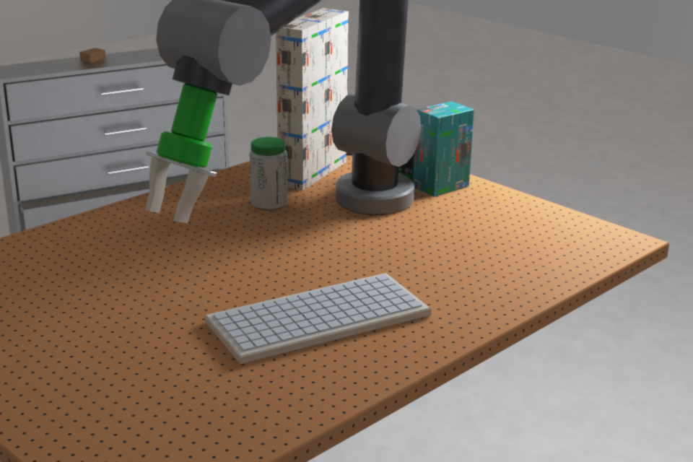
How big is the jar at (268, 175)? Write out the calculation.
True size ≈ 12.9 cm
Opposite edges: (268, 137), (268, 210)
Apparent size = 210 − 137 = 73 px
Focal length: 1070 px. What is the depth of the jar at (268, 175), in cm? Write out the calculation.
Depth = focal length × true size ÷ apparent size = 1070 × 12.9 ÷ 73 = 189.1 cm
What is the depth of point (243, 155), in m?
4.895
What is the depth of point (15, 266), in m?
1.699
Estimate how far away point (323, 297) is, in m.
1.582
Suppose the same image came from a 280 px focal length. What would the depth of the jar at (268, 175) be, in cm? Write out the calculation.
Depth = focal length × true size ÷ apparent size = 280 × 12.9 ÷ 73 = 49.5 cm
